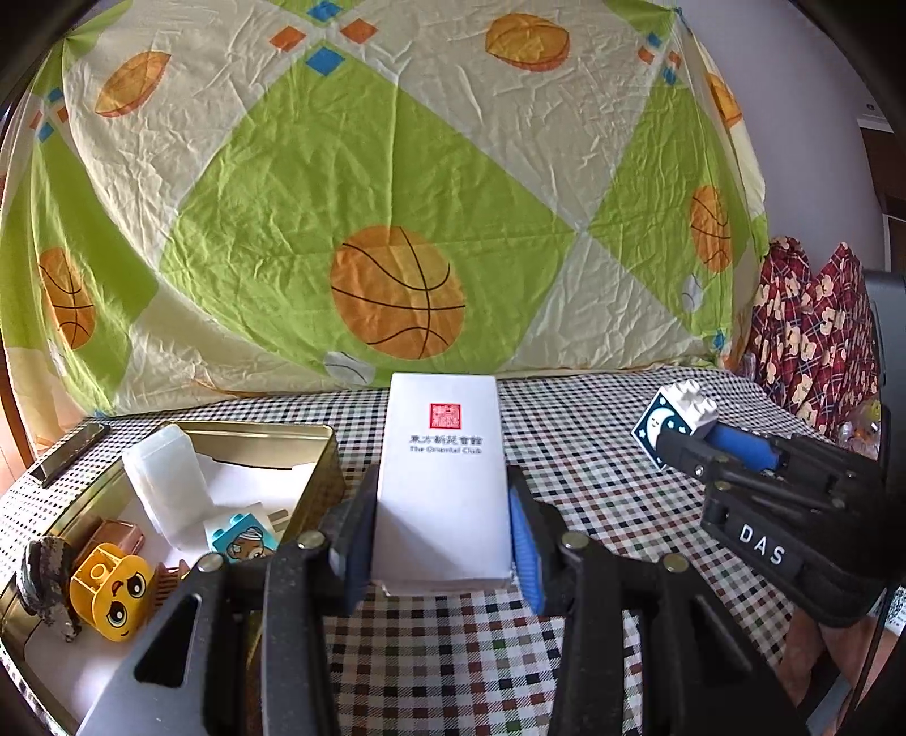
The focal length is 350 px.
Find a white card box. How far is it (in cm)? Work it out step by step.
Location: (443, 476)
Edge pixels: (378, 483), (507, 488)
Size in the image = √((507 - 378)² + (488 - 483)²) = 129 px
Physical size ≈ 4.0 cm
Depth = focal length × physical size / size in the image = 350 × 4.0 / 129 = 10.9 cm
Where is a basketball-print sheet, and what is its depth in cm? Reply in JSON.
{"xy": [397, 227], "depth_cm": 35.0}
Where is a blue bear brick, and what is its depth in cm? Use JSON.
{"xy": [238, 538], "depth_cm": 14.8}
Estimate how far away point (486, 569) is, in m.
0.087
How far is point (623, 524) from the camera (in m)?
0.216
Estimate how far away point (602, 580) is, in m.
0.061
